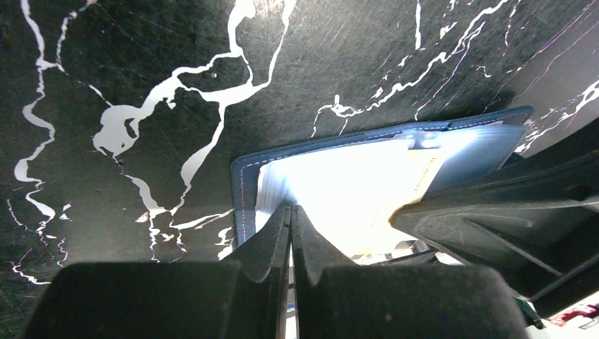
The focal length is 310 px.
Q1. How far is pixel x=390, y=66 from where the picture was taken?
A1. 106 mm.

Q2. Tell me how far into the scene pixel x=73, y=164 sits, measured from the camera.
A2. 92 mm.

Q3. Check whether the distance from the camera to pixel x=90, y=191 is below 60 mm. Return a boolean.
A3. False

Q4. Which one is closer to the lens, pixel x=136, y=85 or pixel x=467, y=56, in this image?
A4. Pixel x=136, y=85.

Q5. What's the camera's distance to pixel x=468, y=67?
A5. 122 mm.

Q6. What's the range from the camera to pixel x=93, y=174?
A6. 97 mm.

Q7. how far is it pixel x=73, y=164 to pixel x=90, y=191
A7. 14 mm.

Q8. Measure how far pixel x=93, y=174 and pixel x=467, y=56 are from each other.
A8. 140 mm.

